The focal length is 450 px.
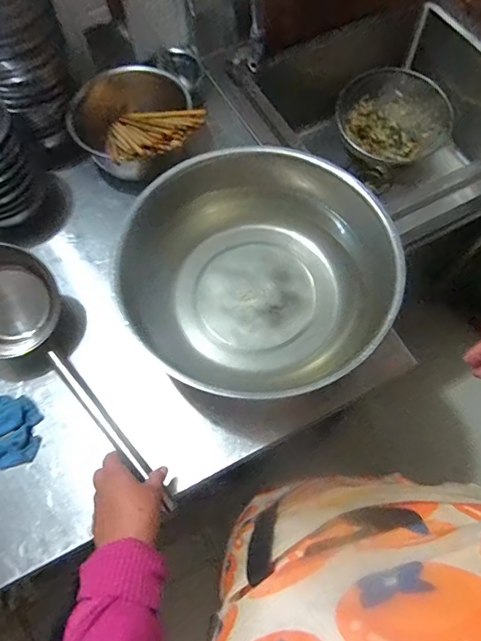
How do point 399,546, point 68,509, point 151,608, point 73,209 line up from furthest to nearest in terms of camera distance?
1. point 73,209
2. point 68,509
3. point 151,608
4. point 399,546

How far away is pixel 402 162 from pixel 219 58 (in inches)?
18.43

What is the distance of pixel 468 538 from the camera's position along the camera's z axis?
0.866 feet

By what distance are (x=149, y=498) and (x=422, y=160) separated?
0.98 metres

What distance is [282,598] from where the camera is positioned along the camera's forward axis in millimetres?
262

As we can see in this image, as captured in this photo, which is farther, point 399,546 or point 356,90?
point 356,90

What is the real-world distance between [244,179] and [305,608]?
0.57 metres

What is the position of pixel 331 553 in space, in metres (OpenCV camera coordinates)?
(0.059, 0.152, 0.292)

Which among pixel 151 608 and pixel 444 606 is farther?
pixel 151 608

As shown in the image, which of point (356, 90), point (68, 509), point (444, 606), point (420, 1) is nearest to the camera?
point (444, 606)

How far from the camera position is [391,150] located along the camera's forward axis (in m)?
1.10

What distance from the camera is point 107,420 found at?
62.3 centimetres

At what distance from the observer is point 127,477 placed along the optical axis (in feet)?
1.71

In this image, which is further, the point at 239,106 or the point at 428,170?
the point at 428,170

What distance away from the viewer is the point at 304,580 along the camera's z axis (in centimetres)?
27.0

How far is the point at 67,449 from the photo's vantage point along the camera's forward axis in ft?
2.04

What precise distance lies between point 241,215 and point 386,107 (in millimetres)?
656

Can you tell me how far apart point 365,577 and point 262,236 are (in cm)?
54.0

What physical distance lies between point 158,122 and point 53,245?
264mm

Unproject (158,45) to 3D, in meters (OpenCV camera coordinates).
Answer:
(-0.158, -0.527, 0.872)

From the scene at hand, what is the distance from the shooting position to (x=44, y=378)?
2.171 ft

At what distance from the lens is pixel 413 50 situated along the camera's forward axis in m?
1.04

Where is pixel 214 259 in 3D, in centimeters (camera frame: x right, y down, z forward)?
(-4.1, -9.3, 69.0)
